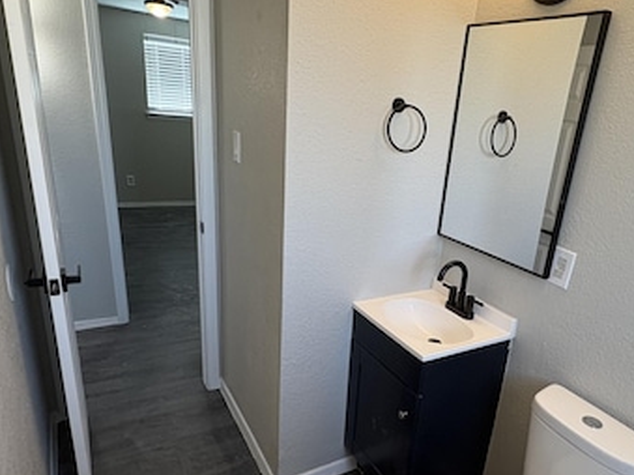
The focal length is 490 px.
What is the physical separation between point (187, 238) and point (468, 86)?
399 centimetres

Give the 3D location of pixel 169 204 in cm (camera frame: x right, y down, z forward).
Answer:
(-180, -37, 660)

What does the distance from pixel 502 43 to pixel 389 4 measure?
0.39m

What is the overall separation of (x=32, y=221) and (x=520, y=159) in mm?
1964

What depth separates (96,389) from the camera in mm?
2624

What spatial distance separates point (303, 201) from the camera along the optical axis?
1641 millimetres

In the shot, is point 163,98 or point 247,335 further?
point 163,98

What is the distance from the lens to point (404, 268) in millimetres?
1899

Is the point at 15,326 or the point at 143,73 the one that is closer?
the point at 15,326

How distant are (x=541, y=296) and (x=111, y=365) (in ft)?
7.73

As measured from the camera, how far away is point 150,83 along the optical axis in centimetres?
609

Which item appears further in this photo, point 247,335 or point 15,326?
point 247,335

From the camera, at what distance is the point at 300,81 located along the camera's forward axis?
154 cm

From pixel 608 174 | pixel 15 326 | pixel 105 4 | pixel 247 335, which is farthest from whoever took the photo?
pixel 105 4

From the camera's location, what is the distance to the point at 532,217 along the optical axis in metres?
1.51

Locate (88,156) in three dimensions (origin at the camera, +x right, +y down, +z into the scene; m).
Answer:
(-1.24, -0.43, 3.00)

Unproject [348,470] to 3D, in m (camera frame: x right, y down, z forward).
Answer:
(0.15, 1.03, 2.05)

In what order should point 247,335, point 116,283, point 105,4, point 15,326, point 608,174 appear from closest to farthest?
point 608,174 < point 15,326 < point 247,335 < point 116,283 < point 105,4

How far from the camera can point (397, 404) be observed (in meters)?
1.60

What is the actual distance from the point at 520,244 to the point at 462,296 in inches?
12.1

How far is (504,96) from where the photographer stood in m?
1.58

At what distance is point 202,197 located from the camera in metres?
2.37

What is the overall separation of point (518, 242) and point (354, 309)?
651 mm
